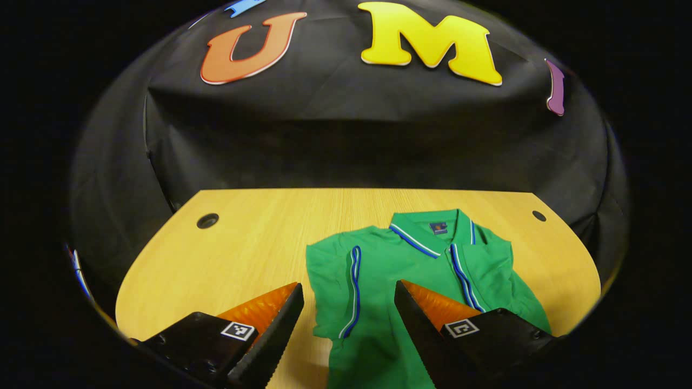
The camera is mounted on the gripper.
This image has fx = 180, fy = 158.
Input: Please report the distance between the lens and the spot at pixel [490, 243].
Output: 22.6 cm
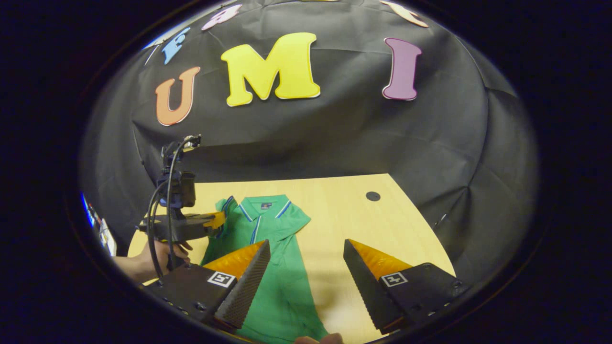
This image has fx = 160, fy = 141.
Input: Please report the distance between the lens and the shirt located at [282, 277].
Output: 27.1 cm
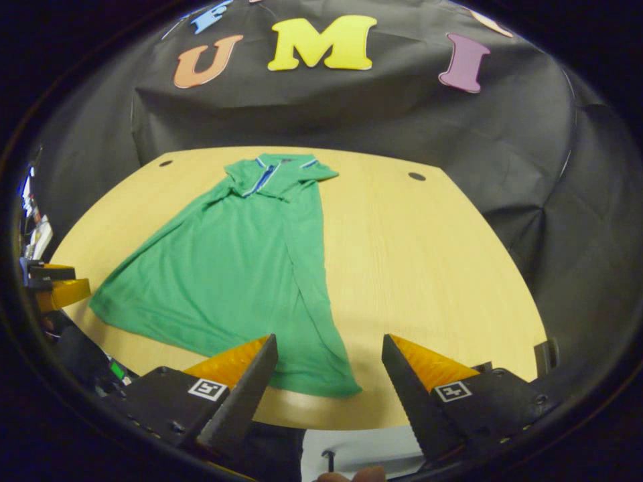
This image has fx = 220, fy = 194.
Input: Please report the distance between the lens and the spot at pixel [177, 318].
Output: 19.6 cm
